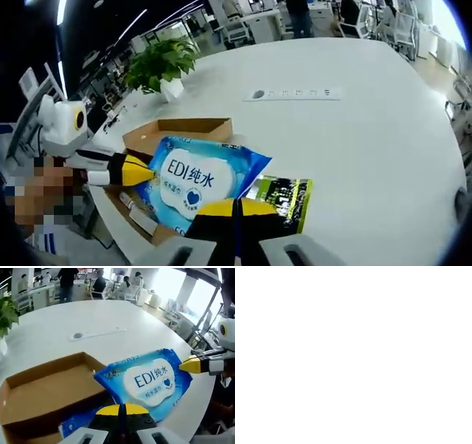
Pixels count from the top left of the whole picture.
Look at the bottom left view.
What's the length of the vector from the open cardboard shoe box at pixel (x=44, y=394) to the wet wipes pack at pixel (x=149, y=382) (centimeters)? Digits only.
23.3
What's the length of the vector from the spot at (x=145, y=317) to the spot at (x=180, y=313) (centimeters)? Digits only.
166.9
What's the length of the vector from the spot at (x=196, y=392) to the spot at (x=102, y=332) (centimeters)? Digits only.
52.4
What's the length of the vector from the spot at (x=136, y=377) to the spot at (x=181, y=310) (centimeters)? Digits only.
376.6
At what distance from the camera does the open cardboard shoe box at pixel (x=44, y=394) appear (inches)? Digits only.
6.9
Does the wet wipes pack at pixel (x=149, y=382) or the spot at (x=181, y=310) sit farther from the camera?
spot at (x=181, y=310)
